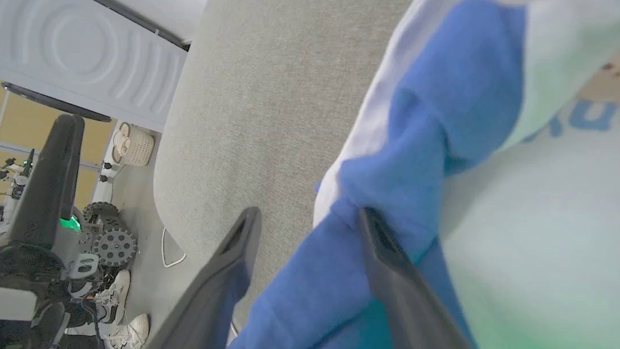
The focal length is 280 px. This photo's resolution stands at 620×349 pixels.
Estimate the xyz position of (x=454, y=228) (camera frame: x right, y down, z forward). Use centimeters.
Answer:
(6.1, 2.3, 11.8)

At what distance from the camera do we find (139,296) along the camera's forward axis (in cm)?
132.9

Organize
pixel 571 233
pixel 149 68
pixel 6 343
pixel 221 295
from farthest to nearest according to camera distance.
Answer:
pixel 149 68, pixel 6 343, pixel 571 233, pixel 221 295

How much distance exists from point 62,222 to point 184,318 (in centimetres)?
18.5

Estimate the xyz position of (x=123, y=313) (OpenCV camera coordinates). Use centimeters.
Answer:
(-94.4, 70.7, 138.5)

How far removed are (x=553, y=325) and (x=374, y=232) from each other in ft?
0.240

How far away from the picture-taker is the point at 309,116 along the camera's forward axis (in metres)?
0.198

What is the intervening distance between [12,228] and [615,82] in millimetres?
312

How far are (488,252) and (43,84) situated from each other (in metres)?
1.416

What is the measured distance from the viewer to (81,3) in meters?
1.018

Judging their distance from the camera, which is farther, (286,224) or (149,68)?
(149,68)

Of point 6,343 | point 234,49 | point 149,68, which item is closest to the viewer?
point 6,343

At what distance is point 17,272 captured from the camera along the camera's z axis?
6.43 inches

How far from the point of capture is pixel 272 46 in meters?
0.257

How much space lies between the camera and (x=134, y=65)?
1.209 metres

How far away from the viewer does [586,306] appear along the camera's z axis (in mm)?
89

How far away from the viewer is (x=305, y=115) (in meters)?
0.201

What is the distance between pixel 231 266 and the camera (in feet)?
0.272

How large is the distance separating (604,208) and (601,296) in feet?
0.097

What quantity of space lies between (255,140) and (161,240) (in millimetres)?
1286

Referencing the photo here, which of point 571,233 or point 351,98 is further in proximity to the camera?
point 351,98

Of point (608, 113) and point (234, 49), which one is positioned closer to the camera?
point (608, 113)

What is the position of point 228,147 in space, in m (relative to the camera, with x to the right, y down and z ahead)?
(-0.077, -0.025, 0.267)
